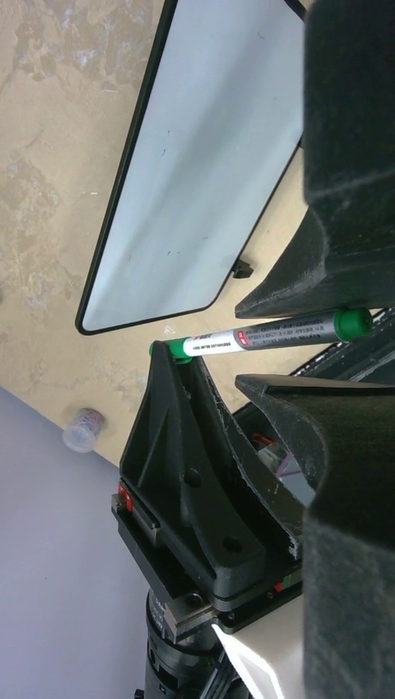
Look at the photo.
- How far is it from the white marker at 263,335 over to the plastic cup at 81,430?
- My estimate is 0.571 m.
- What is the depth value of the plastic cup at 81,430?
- 0.628 m, roughly.
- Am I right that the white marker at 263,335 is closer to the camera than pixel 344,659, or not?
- no
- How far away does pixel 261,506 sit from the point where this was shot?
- About 0.162 m.
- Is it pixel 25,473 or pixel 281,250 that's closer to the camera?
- The nearer one is pixel 281,250.
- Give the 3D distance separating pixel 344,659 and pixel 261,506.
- Close to 0.138 m.
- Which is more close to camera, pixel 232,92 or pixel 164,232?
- Pretty sure it's pixel 232,92.
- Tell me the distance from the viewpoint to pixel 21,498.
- It's about 0.608 m away.
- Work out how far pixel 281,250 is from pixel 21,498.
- Somewhere around 0.583 m.
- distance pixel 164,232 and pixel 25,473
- Approximately 0.539 m.
